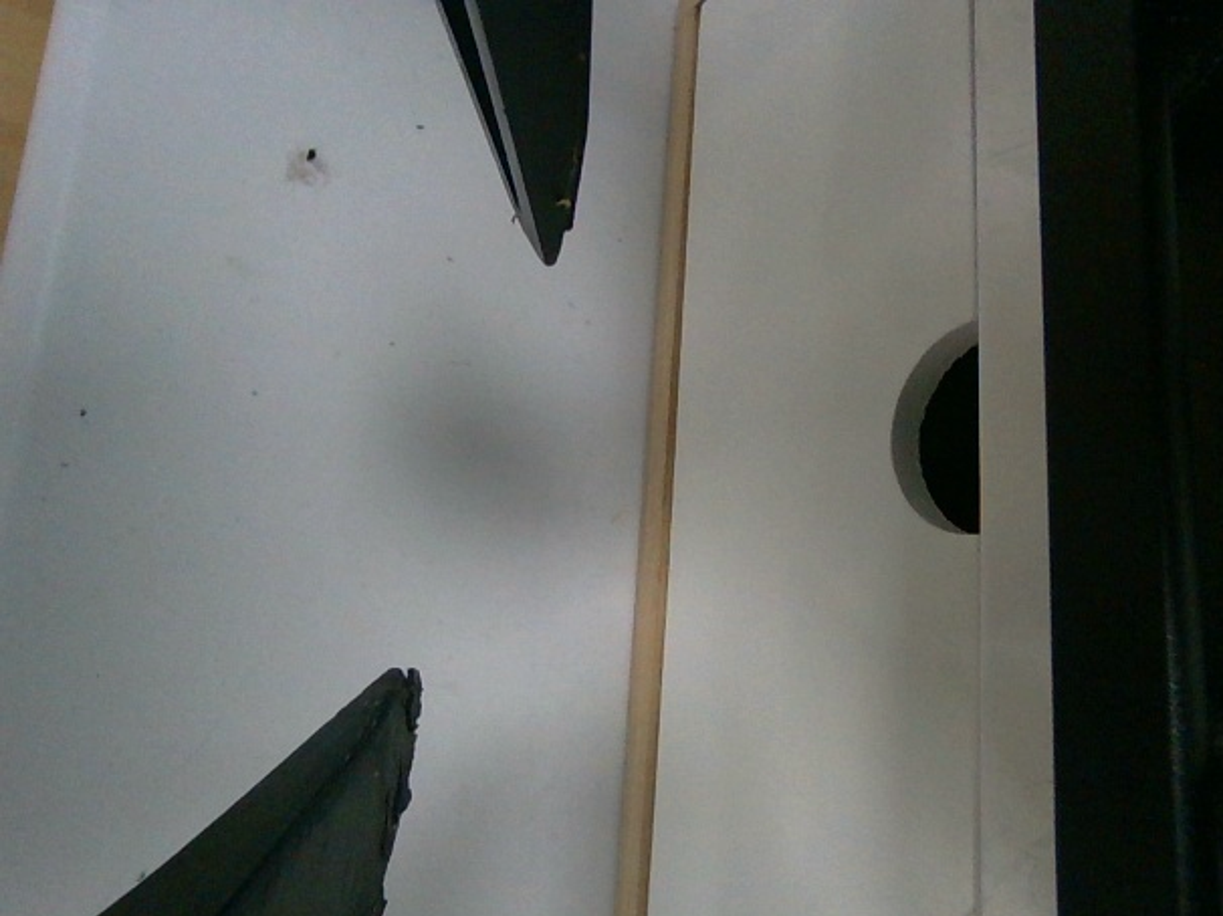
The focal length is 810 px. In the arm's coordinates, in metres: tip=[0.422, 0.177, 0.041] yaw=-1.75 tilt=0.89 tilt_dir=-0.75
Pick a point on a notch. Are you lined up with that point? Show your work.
Notch: pixel (945, 434)
Going straight down, the gripper lands at: (399, 654)
Gap right in the picture: about 0.066 m
Gap up in the picture: about 0.044 m
Picture right, in the arm's axes = (cos(yaw), sin(yaw)) = (cos(-1.75), sin(-1.75)) = (-0.178, -0.984)
Picture up, in the arm's axes = (-sin(yaw), cos(yaw)) = (0.984, -0.178)
Move = gap right * picture right + gap up * picture up = 0.066 * (-0.178, -0.984) + 0.044 * (0.984, -0.178) = (0.032, -0.073) m
Goal = tip + move = (0.422, 0.177) + (0.032, -0.073) = (0.454, 0.104) m
Distance to move = sqrt(0.032^2 + (-0.073)^2) = 0.080 m
Lined up (within 0.02 m)? 0.080 >= 0.02, so no
